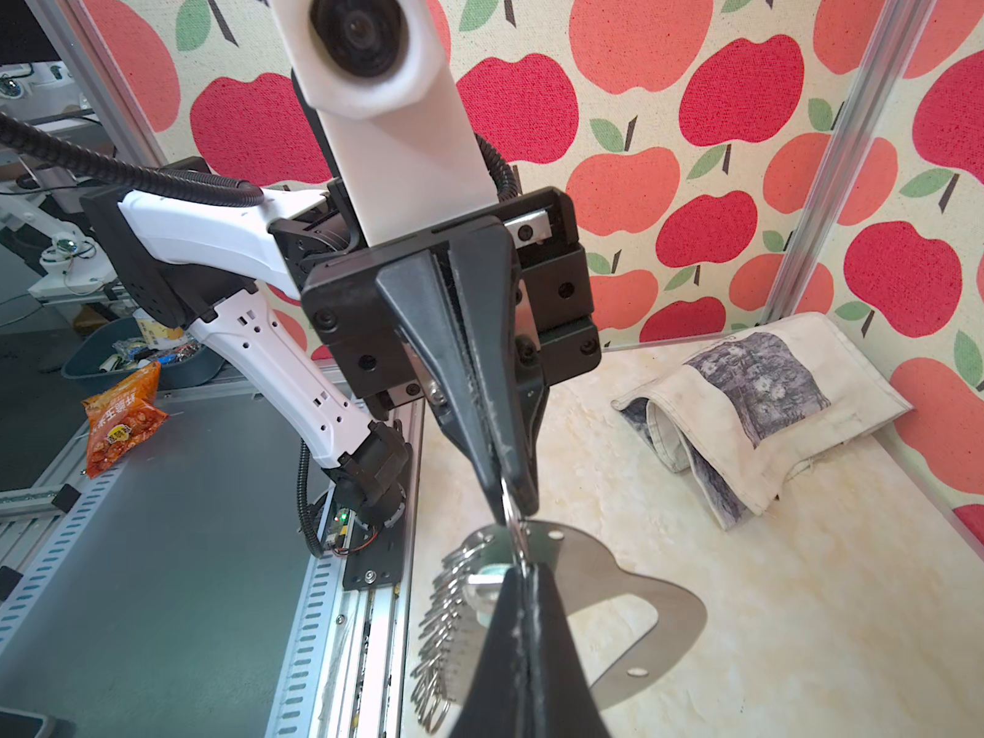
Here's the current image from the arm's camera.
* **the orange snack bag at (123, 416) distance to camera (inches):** 26
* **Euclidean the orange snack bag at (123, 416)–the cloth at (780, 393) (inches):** 40
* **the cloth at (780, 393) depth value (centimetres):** 62
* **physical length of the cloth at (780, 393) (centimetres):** 35
